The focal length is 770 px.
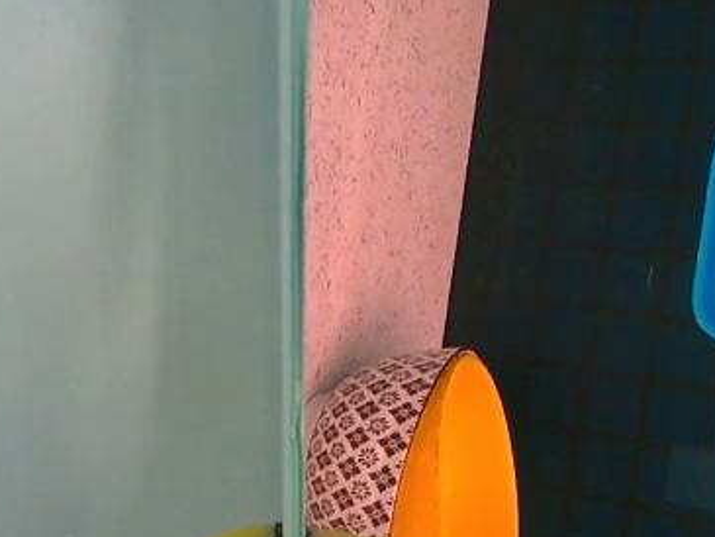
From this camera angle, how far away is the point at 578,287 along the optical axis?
48.4 centimetres

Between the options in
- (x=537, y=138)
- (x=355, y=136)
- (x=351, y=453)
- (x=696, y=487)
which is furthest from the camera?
(x=537, y=138)

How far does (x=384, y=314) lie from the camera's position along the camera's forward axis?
0.405 m

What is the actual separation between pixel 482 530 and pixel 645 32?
311 mm

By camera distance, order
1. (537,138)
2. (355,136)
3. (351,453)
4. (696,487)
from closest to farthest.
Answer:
1. (351,453)
2. (355,136)
3. (696,487)
4. (537,138)

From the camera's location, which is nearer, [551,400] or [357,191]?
[357,191]

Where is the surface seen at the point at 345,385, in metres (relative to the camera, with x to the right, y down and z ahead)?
(-0.005, 0.048, 0.318)

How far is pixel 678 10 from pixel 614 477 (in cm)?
27.9

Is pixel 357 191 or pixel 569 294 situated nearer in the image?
pixel 357 191

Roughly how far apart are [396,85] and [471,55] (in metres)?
0.125

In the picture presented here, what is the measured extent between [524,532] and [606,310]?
148 millimetres

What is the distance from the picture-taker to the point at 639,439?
467mm

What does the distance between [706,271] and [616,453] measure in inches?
4.69

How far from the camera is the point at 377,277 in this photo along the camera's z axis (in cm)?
39.0

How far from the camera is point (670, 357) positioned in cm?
46.4

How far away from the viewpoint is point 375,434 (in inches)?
11.22

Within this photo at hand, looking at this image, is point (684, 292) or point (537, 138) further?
point (537, 138)

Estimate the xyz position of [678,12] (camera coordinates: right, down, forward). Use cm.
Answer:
(18.8, -15.0, 47.1)

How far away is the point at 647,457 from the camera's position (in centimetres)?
46.6

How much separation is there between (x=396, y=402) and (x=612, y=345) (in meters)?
0.232

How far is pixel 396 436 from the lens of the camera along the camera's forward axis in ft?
0.916

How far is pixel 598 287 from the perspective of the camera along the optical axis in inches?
18.89

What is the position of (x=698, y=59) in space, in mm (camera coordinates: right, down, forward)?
(197, -121, 466)
